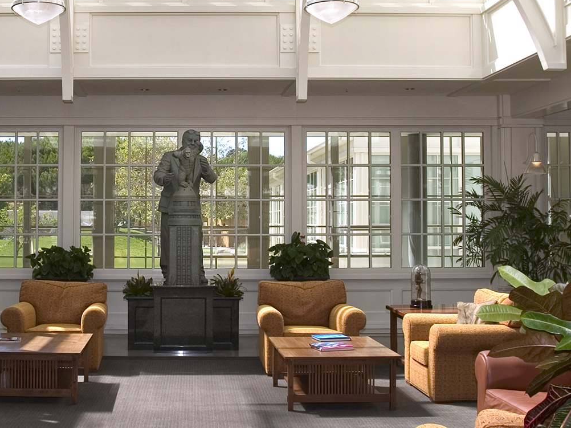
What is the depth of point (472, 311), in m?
5.76
